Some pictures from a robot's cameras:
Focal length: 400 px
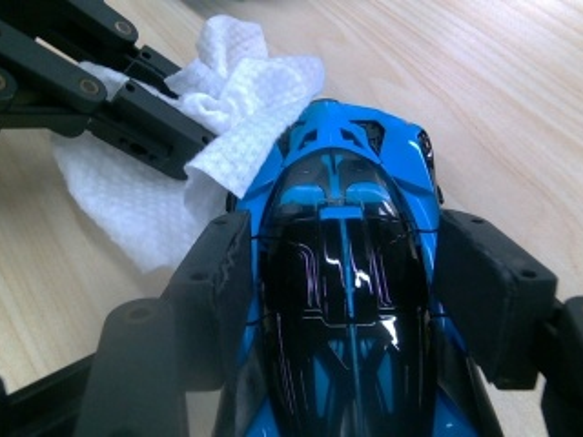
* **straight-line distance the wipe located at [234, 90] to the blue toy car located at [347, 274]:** 8 cm
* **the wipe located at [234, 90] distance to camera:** 14 cm
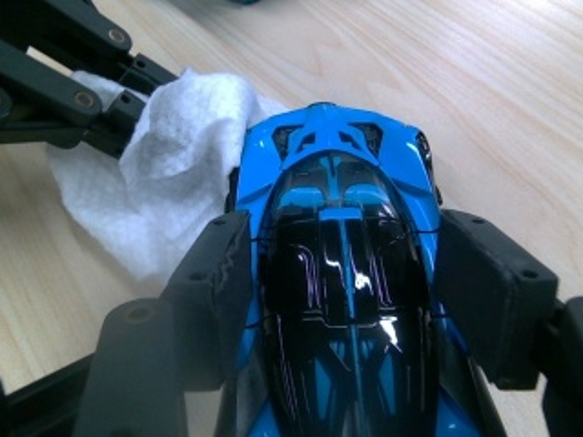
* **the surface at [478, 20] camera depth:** 20 cm
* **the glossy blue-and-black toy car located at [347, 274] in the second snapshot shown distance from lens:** 9 cm
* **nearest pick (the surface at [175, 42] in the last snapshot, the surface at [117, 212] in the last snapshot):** the surface at [117, 212] in the last snapshot
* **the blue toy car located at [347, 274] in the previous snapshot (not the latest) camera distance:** 10 cm
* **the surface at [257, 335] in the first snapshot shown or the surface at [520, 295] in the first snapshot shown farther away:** the surface at [257, 335] in the first snapshot shown
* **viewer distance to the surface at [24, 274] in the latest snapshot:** 14 cm
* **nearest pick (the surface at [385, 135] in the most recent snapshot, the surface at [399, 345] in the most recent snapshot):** the surface at [399, 345] in the most recent snapshot
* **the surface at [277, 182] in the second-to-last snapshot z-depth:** 12 cm
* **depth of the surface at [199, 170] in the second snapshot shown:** 12 cm
